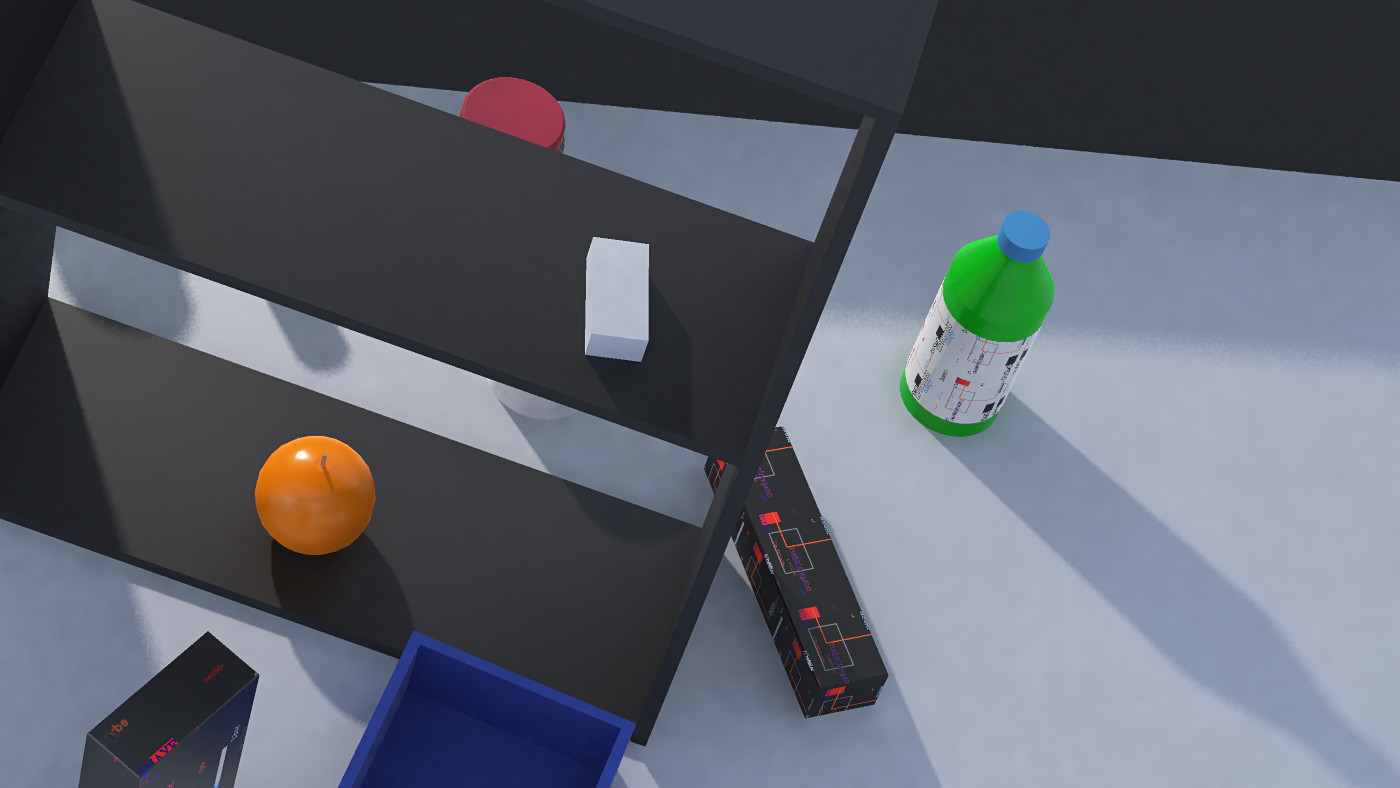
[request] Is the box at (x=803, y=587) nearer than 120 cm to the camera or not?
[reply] No.
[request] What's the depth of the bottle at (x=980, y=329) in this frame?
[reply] 223 cm.
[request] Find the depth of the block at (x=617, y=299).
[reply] 191 cm.
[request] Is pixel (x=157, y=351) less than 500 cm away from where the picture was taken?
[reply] Yes.
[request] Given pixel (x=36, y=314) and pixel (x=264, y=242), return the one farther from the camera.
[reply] Pixel (x=36, y=314).
